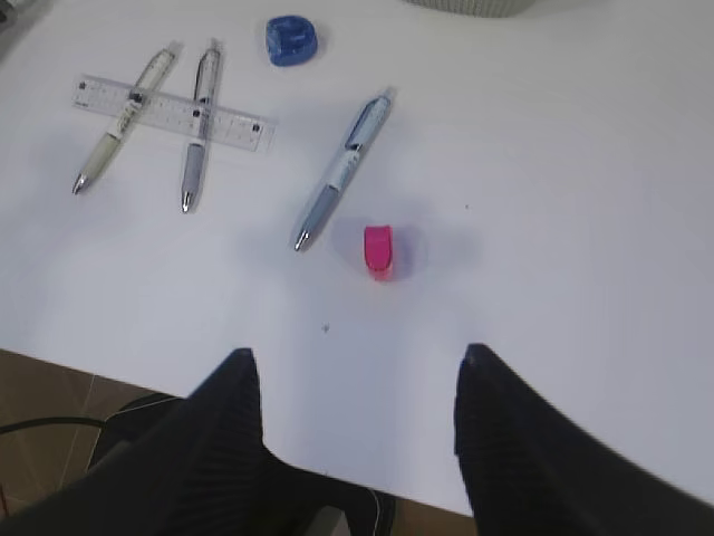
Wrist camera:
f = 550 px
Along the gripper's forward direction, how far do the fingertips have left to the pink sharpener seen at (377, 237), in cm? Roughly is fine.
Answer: about 24 cm
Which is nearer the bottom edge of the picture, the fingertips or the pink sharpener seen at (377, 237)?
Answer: the fingertips
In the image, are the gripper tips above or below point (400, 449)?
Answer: above
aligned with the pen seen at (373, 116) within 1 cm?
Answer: no
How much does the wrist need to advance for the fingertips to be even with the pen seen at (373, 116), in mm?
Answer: about 324 mm
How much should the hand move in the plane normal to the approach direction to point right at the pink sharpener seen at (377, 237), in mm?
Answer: 21 mm right, then 75 mm down
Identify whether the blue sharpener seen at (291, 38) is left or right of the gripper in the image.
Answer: left
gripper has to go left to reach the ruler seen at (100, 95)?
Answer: yes
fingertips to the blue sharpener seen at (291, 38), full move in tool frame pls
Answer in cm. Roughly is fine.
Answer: 4 cm left, then 4 cm up, then 36 cm forward
